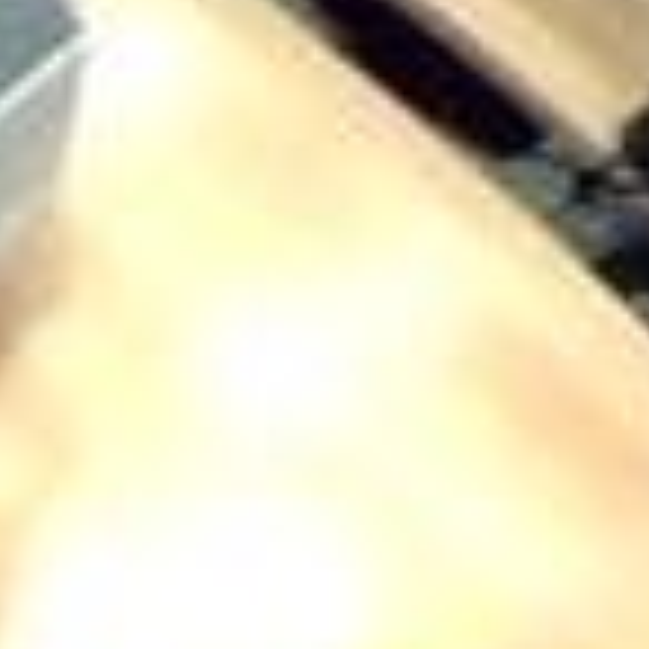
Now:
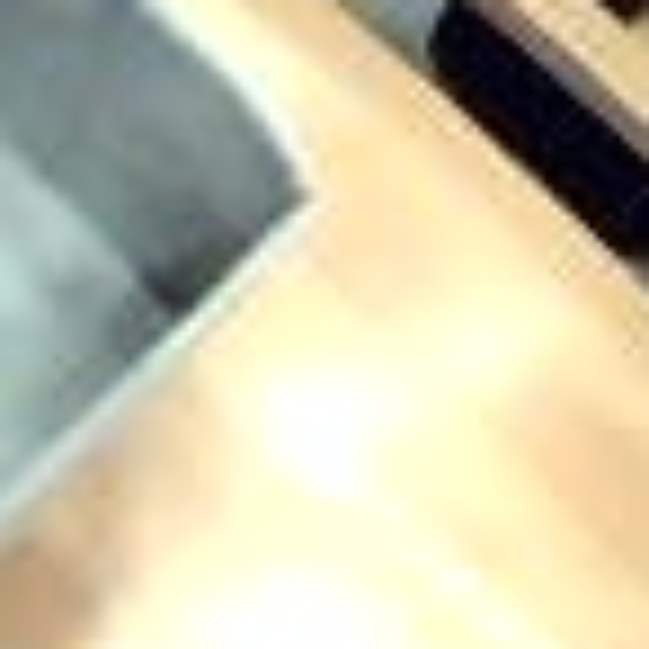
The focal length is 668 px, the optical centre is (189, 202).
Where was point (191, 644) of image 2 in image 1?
[62, 398]
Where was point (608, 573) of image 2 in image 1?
[420, 365]
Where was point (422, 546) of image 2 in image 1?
[246, 330]
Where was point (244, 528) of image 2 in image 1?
[101, 312]
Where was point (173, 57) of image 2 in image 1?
out of view
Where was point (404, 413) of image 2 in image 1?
[229, 231]
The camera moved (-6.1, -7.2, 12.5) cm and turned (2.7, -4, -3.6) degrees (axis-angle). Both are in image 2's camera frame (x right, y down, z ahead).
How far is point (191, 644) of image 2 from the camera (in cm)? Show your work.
Same point in image 1: (62, 398)
Lens distortion: too large to triangulate
Estimated depth ~ 28.4 cm
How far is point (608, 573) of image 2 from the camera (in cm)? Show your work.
Same point in image 1: (420, 365)
Lens distortion: too large to triangulate
Estimated depth ~ 33.6 cm
